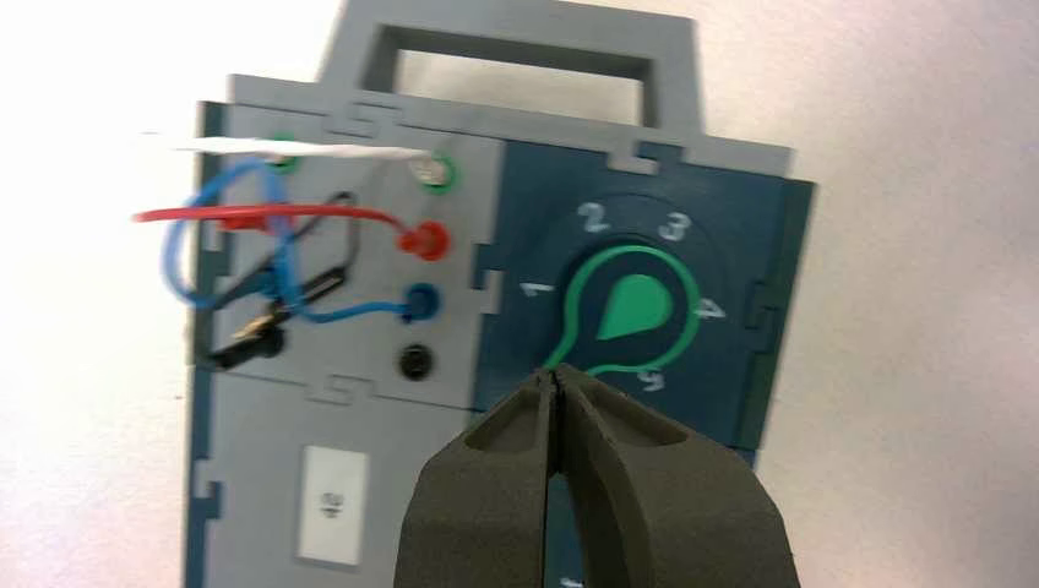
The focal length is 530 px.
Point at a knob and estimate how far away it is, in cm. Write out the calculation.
Pixel: (636, 306)
Endpoints: (562, 299), (697, 323)
Size in pixels = √((697 - 562)² + (323 - 299)²) = 137 px
True size ≈ 4.4 cm
Depth = focal length × true size / size in pixels = 530 × 4.4 / 137 = 17.0 cm
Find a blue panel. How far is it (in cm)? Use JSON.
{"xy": [755, 245], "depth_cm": 18.6}
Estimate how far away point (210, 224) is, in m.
0.19
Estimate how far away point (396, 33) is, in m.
0.18
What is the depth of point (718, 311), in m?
0.19
